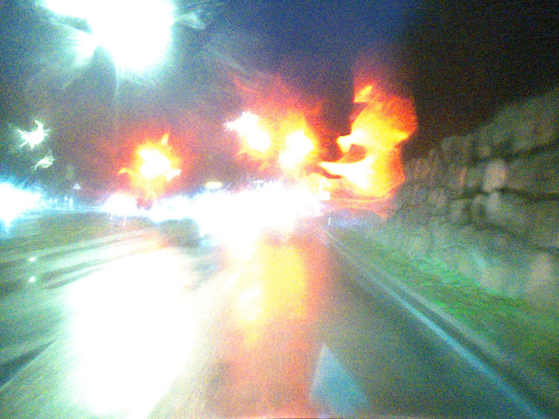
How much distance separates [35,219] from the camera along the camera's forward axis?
7774 cm

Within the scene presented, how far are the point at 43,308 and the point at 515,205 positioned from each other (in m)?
7.06

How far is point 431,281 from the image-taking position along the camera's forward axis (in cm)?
1050

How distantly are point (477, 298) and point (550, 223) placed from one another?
1.79 m

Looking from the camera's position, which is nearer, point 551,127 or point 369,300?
point 551,127

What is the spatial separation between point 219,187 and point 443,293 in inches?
1882

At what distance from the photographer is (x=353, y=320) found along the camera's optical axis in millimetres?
7639

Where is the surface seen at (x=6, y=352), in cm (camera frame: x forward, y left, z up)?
(586, 276, -138)

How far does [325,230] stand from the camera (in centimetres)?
4653

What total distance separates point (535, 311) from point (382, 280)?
537cm

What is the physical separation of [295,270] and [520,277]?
20.2ft

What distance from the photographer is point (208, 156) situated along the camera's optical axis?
55858mm

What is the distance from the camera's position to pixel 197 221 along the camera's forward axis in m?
55.8

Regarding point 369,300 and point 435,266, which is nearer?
point 369,300

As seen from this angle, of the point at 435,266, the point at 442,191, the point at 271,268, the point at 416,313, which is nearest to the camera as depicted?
the point at 416,313

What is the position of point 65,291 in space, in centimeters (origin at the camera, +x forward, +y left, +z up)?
(949, 353, -129)

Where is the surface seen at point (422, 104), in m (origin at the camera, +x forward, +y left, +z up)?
(28.35, -7.27, 5.08)

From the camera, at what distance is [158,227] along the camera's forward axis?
29783mm

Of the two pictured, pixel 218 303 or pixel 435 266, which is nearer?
pixel 218 303

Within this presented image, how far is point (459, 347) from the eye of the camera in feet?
20.9

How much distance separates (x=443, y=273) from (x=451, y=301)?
266 cm

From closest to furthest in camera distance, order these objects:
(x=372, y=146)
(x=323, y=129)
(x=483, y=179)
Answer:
1. (x=483, y=179)
2. (x=372, y=146)
3. (x=323, y=129)

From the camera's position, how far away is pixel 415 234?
14.9 metres
